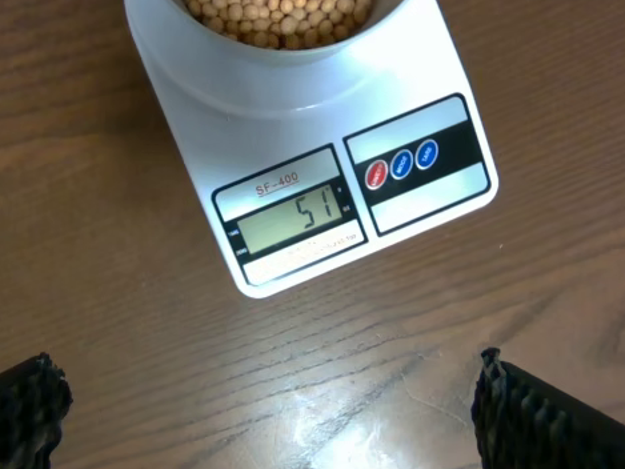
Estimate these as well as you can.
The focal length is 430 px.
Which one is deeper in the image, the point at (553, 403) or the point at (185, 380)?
the point at (185, 380)
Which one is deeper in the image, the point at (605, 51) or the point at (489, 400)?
the point at (605, 51)
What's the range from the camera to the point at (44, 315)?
roughly 22.4cm
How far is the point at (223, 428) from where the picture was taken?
roughly 23.7cm
